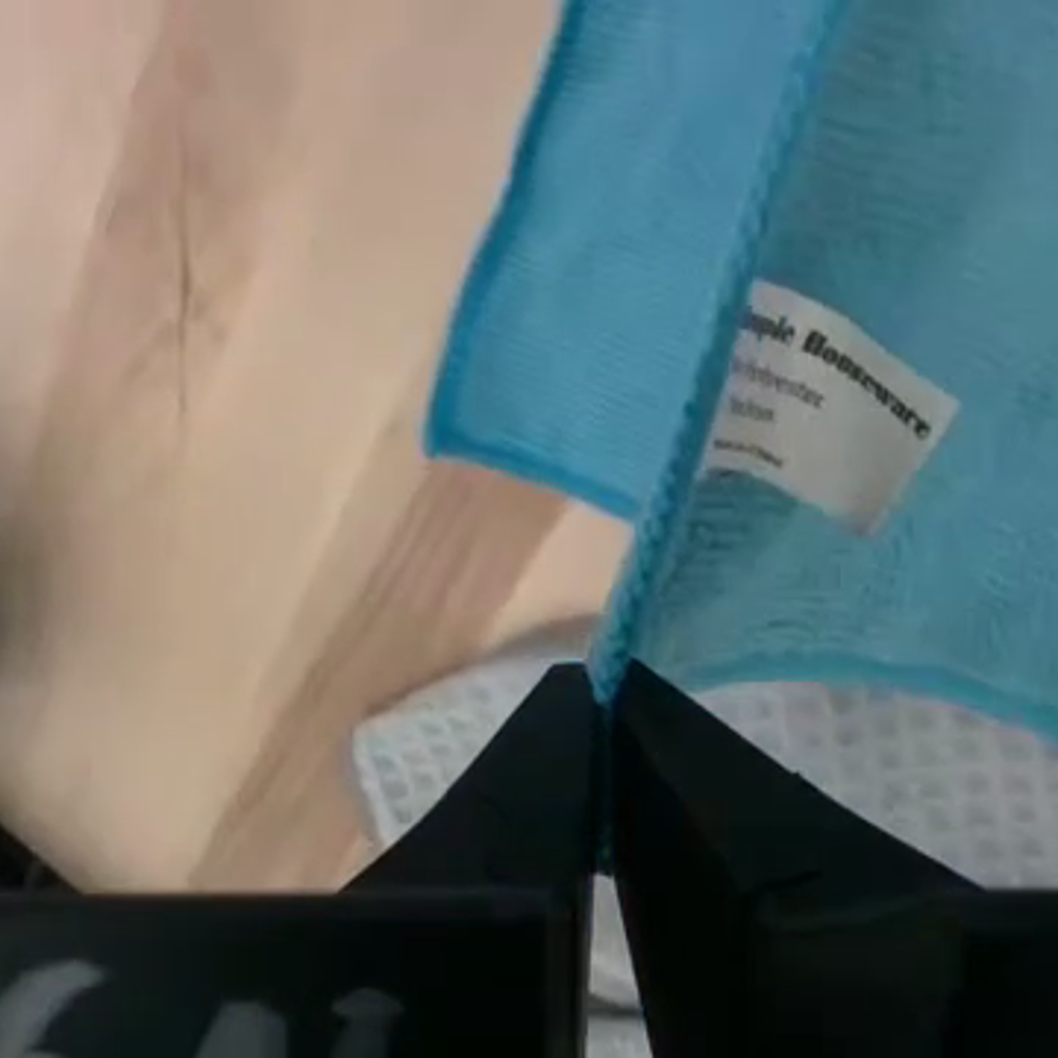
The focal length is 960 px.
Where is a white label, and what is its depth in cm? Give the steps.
Position in the image: (839, 404)
Opposite edges: (793, 499), (860, 332)
Apparent size = sqrt((860 - 793)**2 + (499 - 332)**2) = 180 px
Actual size ~ 3.0 cm
Depth = focal length * actual size / apparent size = 960 * 3.0 / 180 = 16.0 cm
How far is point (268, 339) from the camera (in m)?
0.214
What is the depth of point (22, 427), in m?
0.252
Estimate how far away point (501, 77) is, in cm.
17.6
